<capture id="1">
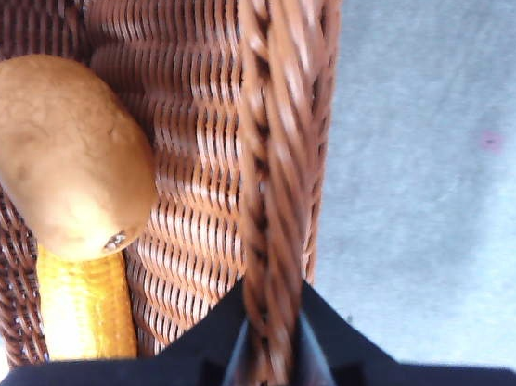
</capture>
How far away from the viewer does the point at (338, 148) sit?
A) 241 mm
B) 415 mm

A

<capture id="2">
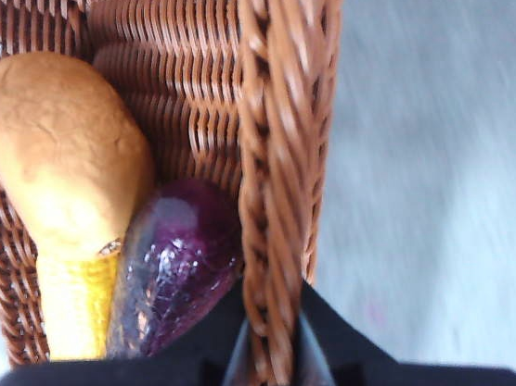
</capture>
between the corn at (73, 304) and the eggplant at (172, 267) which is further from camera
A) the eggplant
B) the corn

B

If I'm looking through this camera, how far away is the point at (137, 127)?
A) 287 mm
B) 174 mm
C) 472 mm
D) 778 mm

B

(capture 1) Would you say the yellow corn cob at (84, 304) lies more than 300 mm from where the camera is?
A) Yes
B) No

B

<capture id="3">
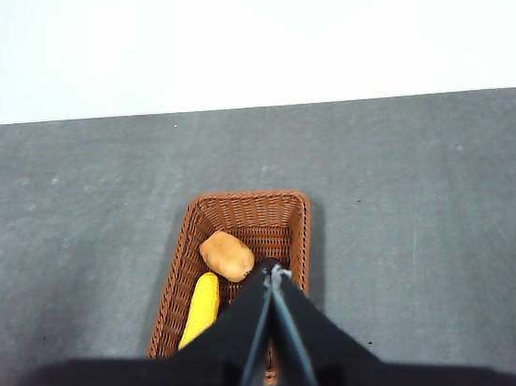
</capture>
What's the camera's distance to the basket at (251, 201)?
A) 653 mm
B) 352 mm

A

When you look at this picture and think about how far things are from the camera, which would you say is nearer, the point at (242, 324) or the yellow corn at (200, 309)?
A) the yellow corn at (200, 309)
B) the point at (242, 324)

B

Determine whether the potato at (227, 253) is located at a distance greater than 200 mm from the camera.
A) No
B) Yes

B

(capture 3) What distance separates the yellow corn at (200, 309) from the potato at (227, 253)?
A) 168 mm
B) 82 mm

B

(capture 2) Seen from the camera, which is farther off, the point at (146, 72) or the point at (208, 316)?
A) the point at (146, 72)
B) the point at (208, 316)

A

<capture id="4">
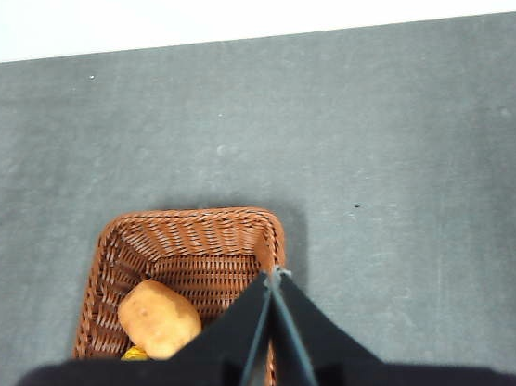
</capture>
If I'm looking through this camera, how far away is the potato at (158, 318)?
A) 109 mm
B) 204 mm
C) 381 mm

C

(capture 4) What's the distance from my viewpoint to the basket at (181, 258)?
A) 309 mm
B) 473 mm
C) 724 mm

B

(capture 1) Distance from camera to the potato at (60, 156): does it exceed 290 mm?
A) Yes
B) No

B

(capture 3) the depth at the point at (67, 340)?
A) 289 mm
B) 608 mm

B

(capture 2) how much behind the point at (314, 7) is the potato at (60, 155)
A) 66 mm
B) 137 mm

A

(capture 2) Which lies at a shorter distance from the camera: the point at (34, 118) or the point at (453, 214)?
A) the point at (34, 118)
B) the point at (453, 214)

A

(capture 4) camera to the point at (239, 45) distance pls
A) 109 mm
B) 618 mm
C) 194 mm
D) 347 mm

B

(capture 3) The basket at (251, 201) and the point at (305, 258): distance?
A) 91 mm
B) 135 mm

B

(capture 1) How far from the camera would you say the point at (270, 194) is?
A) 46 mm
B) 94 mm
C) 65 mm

B

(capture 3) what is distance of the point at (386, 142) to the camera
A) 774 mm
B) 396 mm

A

